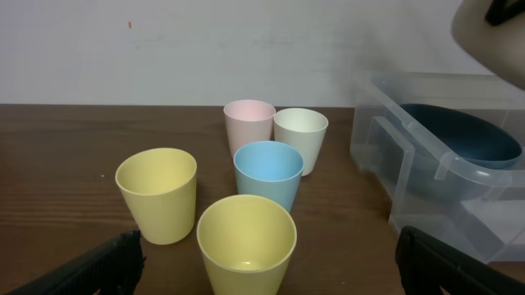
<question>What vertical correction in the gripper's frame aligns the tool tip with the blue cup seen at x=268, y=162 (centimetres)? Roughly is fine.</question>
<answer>The gripper's vertical error to the blue cup seen at x=268, y=162, expressed in its own frame, is 9 cm down.</answer>
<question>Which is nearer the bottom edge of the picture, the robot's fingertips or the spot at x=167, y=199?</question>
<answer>The robot's fingertips are nearer the bottom of the picture than the spot at x=167, y=199.</answer>
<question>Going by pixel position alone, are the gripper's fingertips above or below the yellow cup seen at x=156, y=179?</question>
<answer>The gripper's fingertips appear below the yellow cup seen at x=156, y=179 in the photo.</answer>
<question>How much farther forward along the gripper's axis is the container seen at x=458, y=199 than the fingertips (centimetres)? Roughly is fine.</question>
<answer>Estimated 13 cm.</answer>
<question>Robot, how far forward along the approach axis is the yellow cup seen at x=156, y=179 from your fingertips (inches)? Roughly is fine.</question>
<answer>The yellow cup seen at x=156, y=179 is 7 in ahead.</answer>
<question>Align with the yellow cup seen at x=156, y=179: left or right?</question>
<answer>Left!</answer>
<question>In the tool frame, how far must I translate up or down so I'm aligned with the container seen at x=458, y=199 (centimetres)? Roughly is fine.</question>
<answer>The up/down offset of the container seen at x=458, y=199 from the tool axis, in the gripper's own frame, is 8 cm down.</answer>
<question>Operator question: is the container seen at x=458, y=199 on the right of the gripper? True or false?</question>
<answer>True</answer>
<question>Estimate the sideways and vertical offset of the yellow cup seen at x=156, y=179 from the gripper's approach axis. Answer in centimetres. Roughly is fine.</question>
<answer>Shift 12 cm to the left and 9 cm down.</answer>
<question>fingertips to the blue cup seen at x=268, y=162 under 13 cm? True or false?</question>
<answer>False</answer>
